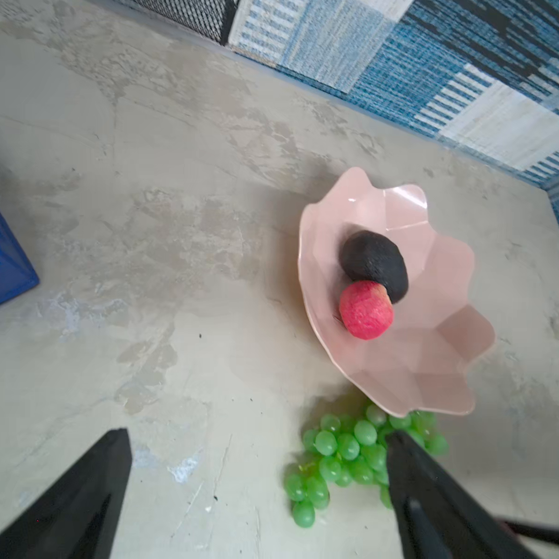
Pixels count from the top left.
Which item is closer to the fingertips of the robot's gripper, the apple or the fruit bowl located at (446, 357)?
the apple
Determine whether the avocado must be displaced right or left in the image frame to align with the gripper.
left
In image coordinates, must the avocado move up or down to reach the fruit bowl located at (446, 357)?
down
